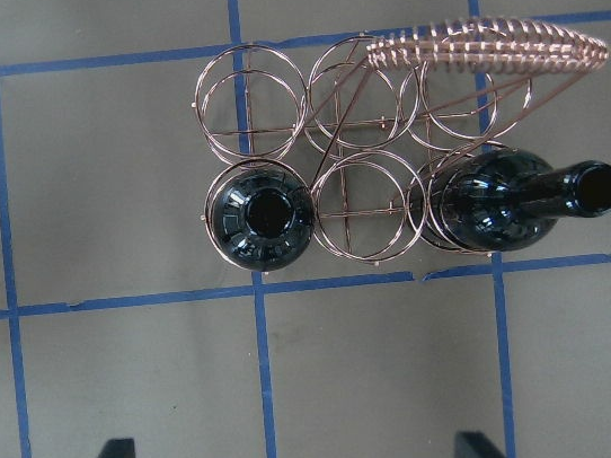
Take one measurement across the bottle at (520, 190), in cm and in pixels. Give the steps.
Real span: about 6.5 cm
Edge pixels: (520, 150), (520, 247)
Apparent span = 247 - 150 = 97 px
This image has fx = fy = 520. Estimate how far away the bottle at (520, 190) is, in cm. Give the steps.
Depth = focal length * real span / apparent span = 520 * 6.5 / 97 = 34.8 cm
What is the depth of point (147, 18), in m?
0.51
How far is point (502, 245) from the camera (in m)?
0.36
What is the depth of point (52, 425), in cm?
52.1
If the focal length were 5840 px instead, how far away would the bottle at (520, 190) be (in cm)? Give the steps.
Depth = focal length * real span / apparent span = 5840 * 6.5 / 97 = 391.3 cm
